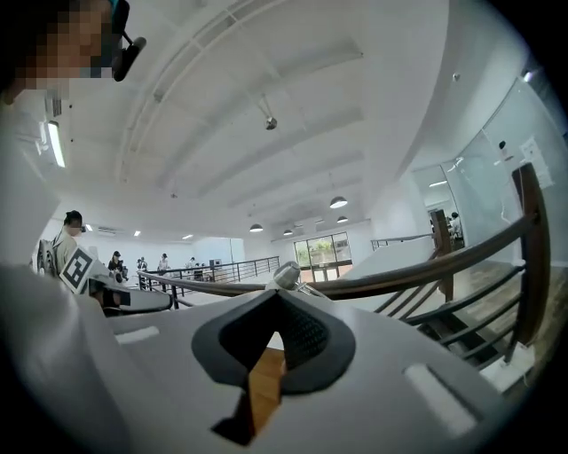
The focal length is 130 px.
the surface at column 233, row 162 depth from viewpoint ... 3.1 metres
the surface at column 352, row 126 observed depth ... 2.4 metres
farther-by the surface at column 169, row 183 vs the surface at column 171, row 168 ... 0.5 metres
distance camera to the surface at column 224, row 151 ... 2.7 metres
the surface at column 248, row 185 depth estimate ... 4.1 metres
measured depth of the surface at column 236, row 106 ... 1.8 metres
